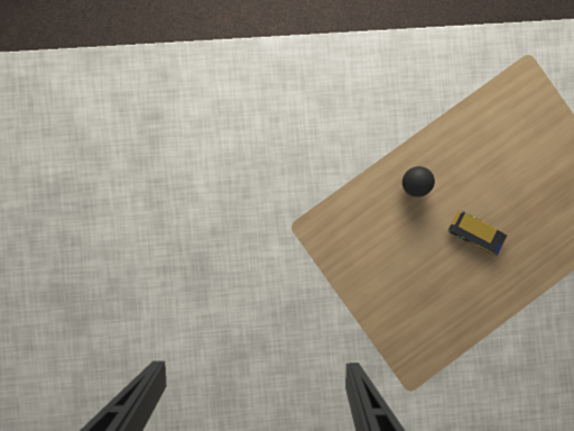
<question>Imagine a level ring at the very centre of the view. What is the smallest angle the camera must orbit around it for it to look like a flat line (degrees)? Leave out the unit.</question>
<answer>88</answer>
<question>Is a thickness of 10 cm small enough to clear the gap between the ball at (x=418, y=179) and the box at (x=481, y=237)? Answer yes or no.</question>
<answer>no</answer>
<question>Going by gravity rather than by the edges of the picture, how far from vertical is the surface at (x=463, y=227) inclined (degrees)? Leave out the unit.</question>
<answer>90</answer>
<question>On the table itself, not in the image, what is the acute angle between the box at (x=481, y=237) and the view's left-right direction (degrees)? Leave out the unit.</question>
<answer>27</answer>
